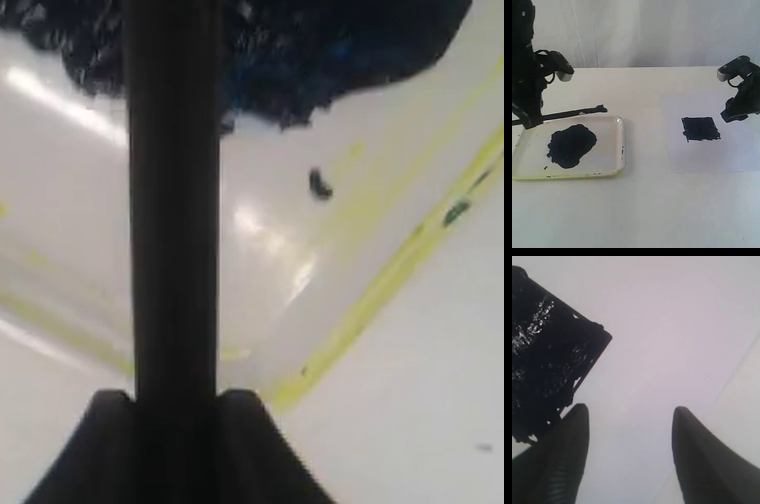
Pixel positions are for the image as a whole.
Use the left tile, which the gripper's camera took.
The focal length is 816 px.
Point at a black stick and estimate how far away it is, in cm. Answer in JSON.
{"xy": [173, 121], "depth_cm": 9.7}
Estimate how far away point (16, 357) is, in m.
0.264
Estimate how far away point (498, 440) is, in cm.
25.6
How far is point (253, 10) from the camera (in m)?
0.207
